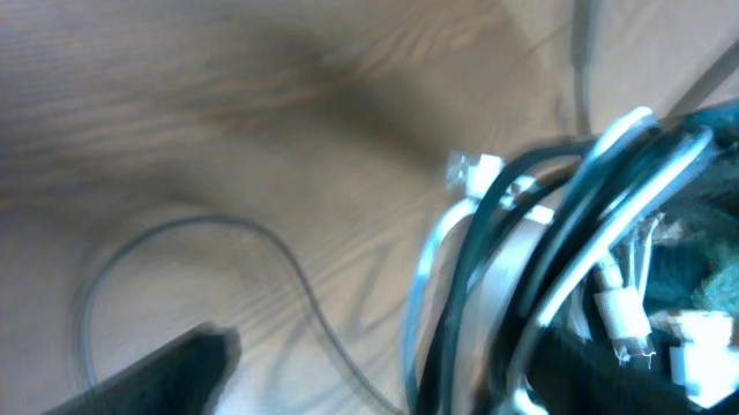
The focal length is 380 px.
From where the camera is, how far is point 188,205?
316mm

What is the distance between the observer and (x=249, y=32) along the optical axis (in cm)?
40.8

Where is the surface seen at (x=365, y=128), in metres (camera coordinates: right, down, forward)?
(-0.009, -0.098, 0.458)

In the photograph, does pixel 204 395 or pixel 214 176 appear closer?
pixel 204 395

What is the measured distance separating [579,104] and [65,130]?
86.1 centimetres

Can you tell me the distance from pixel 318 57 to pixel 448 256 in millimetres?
293

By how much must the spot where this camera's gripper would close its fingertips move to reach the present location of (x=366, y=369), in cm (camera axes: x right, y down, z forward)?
(-0.5, 12.1, 26.3)

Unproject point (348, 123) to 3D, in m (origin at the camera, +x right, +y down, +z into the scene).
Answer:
(-0.029, -0.101, 0.445)

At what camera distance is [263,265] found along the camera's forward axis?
335mm

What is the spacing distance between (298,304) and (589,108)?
74.8cm

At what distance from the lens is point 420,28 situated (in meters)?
0.599

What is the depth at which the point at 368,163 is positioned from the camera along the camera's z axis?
0.444 meters

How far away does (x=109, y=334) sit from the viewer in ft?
0.848

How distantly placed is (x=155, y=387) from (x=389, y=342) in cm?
33.9

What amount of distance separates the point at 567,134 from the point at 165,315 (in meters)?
0.783

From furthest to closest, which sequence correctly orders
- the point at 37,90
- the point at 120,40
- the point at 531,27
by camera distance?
the point at 531,27 > the point at 120,40 > the point at 37,90

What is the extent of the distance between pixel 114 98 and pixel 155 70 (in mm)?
46

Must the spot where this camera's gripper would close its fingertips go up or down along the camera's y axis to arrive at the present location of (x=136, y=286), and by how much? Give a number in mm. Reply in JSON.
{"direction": "down", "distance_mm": 24}

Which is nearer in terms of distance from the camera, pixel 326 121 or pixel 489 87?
pixel 326 121

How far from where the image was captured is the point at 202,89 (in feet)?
1.167

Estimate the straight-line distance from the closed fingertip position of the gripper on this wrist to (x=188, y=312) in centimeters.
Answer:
24.6

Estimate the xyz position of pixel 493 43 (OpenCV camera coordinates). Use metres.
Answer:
(0.234, -0.321, 0.721)

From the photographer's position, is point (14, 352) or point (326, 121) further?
point (326, 121)

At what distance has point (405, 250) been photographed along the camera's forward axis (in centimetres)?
43.2

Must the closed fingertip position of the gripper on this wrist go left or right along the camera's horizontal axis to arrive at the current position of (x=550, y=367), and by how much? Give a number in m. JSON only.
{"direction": "right", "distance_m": 0.038}

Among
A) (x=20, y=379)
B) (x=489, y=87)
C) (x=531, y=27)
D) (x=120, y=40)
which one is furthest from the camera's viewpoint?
(x=531, y=27)

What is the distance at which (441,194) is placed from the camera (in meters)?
0.497
